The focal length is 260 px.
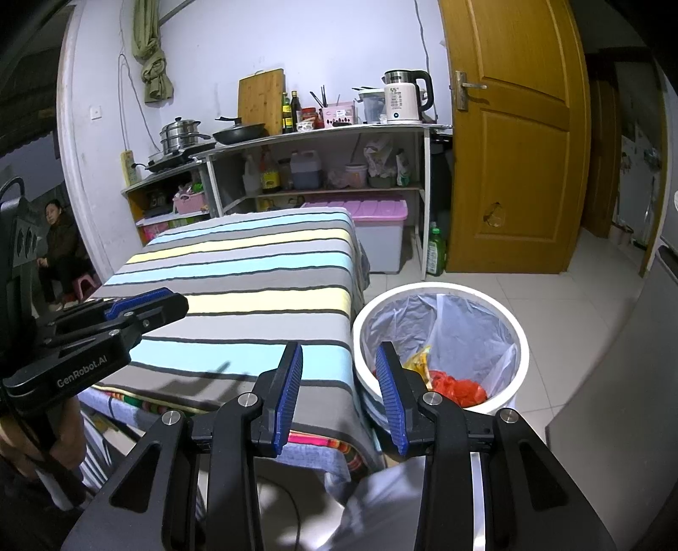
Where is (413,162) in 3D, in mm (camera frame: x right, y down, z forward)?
(421, -668, 1279)

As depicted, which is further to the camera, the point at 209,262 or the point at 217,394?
the point at 209,262

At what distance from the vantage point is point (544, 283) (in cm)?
110.5

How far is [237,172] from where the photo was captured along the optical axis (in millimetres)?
1347

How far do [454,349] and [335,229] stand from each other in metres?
0.33

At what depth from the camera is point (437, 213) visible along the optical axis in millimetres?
1210

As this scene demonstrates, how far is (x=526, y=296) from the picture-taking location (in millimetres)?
1049

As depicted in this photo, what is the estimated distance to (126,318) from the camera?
11.4cm

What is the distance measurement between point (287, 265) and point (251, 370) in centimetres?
21.0

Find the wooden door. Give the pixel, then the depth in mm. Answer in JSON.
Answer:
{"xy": [517, 140], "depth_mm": 826}

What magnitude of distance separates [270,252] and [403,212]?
0.82 m

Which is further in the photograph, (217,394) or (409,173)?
(409,173)

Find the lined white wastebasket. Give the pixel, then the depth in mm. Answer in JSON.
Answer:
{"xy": [442, 288], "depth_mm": 405}

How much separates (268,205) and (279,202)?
0.07 meters

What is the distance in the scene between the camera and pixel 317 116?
1175 mm

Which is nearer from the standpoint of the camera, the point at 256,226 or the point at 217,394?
the point at 217,394

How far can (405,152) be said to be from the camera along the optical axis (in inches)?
49.34

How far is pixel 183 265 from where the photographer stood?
473 mm

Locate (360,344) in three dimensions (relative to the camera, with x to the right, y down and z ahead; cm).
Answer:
(3.0, 7.5, 32.3)
